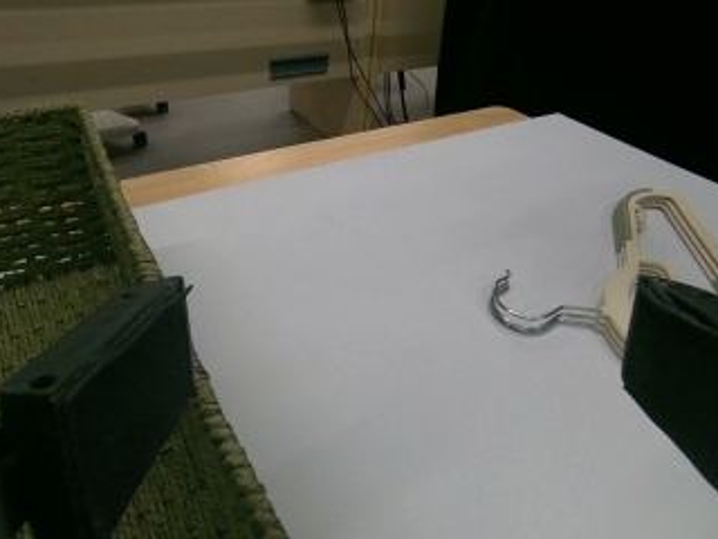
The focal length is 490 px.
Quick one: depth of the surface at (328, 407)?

28.3 cm.

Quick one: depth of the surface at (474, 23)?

141.5 cm.

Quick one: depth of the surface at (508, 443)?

27.3 cm.

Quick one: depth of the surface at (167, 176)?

51.6 cm.

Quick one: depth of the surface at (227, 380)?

29.1 cm.

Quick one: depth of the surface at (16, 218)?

31.9 cm.

